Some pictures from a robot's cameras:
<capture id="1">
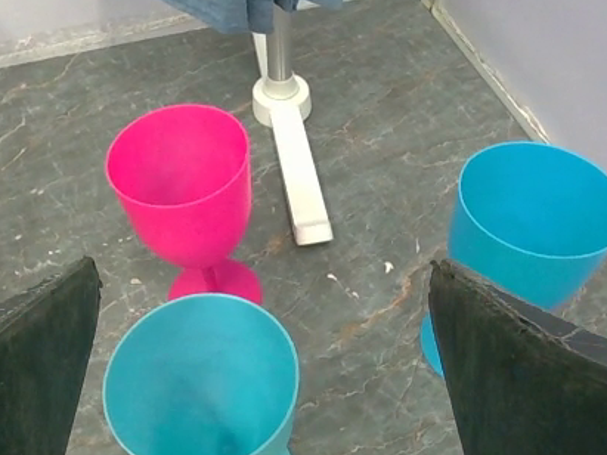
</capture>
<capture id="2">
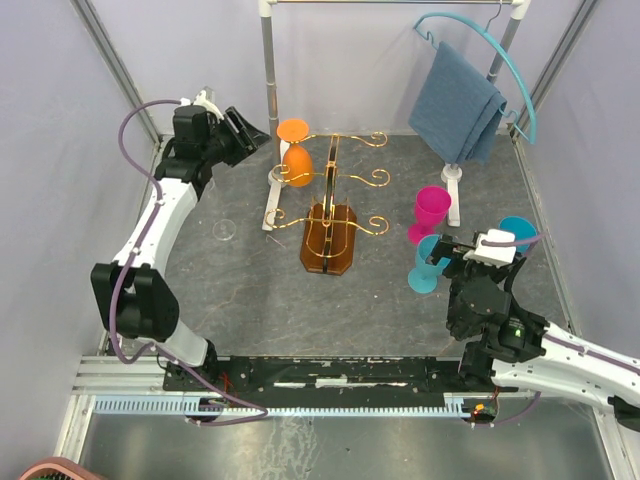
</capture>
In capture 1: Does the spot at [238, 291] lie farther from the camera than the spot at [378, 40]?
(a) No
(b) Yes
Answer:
a
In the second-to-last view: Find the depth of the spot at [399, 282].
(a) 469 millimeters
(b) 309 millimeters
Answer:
a
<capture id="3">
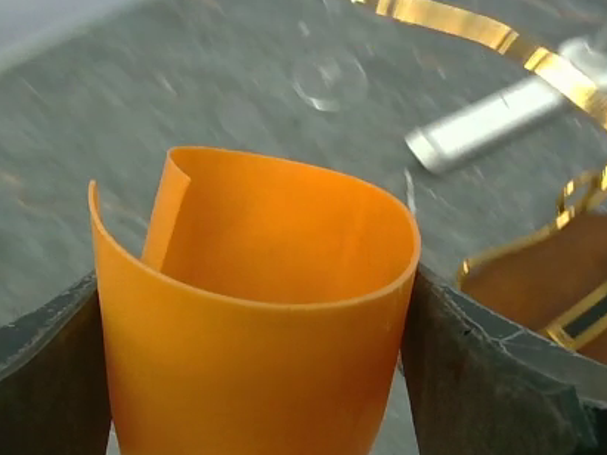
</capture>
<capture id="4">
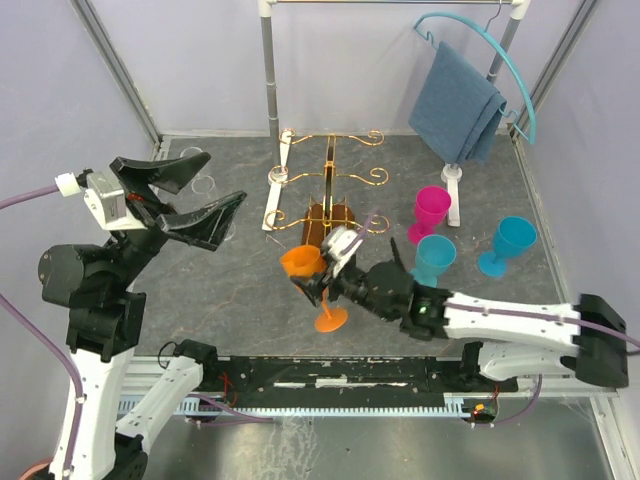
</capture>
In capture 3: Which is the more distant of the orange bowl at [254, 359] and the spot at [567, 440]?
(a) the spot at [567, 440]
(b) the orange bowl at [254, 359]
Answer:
b
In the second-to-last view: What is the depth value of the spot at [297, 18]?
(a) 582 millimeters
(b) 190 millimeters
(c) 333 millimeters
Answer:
a
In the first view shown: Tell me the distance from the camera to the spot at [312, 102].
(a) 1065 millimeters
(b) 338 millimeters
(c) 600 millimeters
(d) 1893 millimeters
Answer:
c
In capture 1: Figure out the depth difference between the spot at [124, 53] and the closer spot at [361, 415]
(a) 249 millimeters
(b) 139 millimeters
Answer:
a
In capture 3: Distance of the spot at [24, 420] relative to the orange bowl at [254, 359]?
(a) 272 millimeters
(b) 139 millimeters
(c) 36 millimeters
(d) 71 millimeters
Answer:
c
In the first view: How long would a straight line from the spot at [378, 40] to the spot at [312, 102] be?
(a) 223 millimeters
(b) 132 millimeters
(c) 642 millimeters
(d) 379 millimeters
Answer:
b
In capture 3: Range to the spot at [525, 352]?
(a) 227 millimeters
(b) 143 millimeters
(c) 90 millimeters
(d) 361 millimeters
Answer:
c
